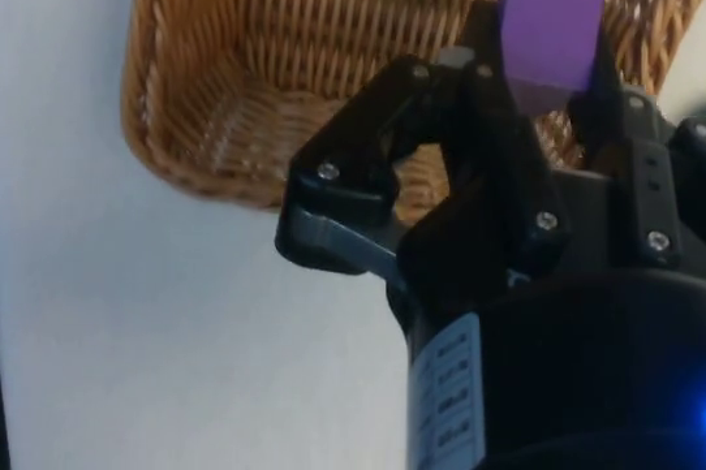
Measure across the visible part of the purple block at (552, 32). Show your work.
True size: about 2.7 cm
Edge pixels: (500, 22), (597, 41)
Apparent size = sqrt((597 - 500)^2 + (41 - 22)^2) = 99 px
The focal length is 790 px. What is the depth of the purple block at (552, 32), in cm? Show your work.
Depth = focal length * true size / apparent size = 790 * 2.7 / 99 = 21.5 cm
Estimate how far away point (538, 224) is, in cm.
13.6
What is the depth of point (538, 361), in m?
0.109
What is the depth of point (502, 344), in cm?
11.5
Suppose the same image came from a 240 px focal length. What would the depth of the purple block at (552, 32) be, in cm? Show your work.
Depth = focal length * true size / apparent size = 240 * 2.7 / 99 = 6.5 cm
